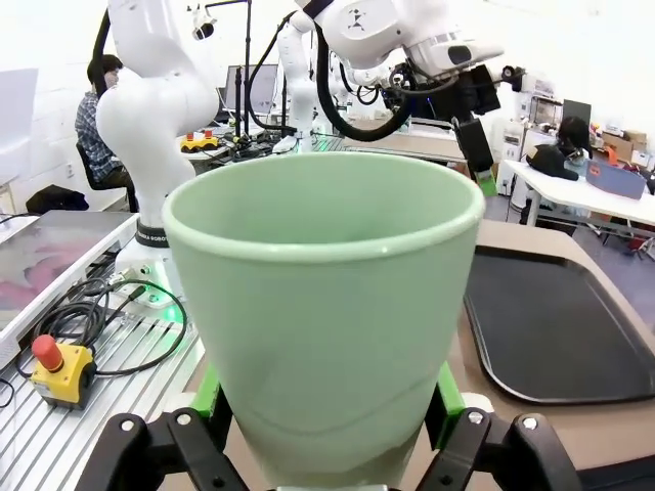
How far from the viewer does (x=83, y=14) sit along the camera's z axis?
210.0 cm

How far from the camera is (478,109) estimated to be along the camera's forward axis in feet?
1.409

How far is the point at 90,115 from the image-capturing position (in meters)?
1.829

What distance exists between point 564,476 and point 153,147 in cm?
57.9

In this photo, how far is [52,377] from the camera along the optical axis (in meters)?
0.380

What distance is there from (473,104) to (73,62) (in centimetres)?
317.8

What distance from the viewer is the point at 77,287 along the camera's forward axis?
605 millimetres

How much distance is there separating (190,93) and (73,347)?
0.436m

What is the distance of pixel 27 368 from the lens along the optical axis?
44.5 centimetres

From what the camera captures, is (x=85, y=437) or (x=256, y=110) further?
(x=256, y=110)

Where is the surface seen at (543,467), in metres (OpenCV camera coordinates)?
(0.052, 0.052, 0.068)

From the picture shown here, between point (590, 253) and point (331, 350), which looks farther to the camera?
point (590, 253)

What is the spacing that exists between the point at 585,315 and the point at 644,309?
2.423m

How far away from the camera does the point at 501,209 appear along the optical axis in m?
3.463

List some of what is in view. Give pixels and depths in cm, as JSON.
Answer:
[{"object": "tumbler", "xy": [328, 297], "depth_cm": 6.2}]

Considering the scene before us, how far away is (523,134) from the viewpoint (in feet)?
12.762

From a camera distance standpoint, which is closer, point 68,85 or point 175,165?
point 175,165

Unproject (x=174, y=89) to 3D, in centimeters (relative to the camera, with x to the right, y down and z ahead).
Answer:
(-24.4, -26.1, 51.2)
